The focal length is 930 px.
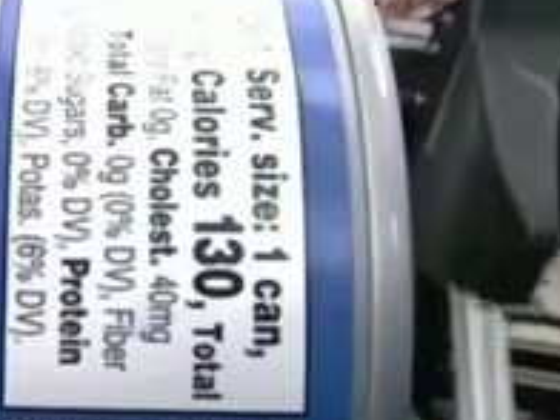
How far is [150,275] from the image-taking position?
0.070 metres

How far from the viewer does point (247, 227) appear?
72 millimetres

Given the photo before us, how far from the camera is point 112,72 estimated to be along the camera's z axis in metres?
0.076

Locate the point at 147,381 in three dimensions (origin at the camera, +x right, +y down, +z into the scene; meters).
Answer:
(-0.010, 0.013, 0.068)

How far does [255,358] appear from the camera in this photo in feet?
0.231

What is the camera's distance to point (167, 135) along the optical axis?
0.074 metres

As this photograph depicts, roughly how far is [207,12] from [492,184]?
59 mm

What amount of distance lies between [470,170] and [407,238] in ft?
0.213

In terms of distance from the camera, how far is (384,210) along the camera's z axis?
2.95 inches

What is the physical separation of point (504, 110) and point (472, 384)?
0.391 meters

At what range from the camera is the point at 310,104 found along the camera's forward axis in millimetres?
77

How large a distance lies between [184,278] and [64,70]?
20 millimetres

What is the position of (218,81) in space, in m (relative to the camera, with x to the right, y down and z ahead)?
(-0.005, -0.010, 0.077)

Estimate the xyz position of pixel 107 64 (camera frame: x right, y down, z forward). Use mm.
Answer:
(-14, -12, 76)

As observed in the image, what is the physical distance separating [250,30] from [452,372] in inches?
18.72

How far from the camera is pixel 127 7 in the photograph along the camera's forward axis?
0.080 metres

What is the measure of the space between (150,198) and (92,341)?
1.2cm

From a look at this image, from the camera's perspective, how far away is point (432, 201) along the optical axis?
0.152m
